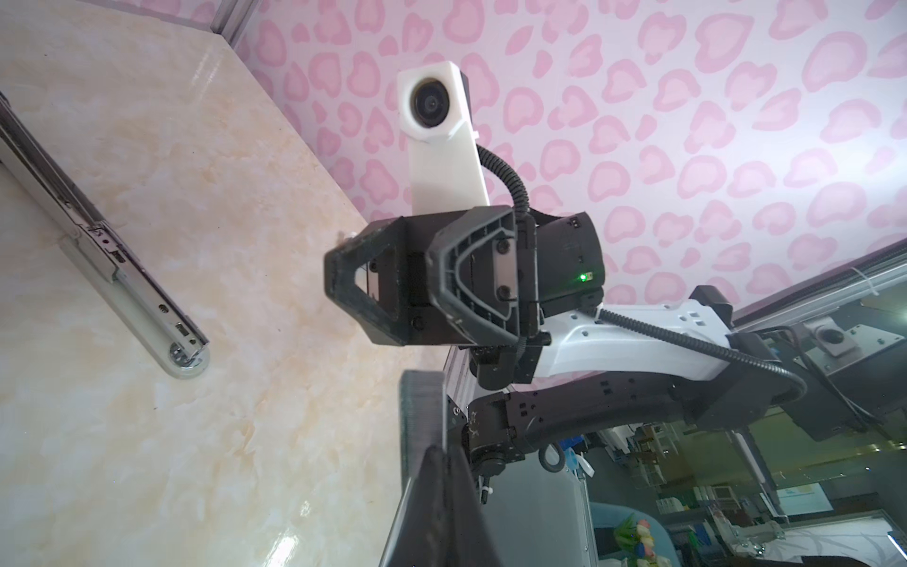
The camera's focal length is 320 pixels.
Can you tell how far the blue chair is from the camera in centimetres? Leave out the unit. 132.9
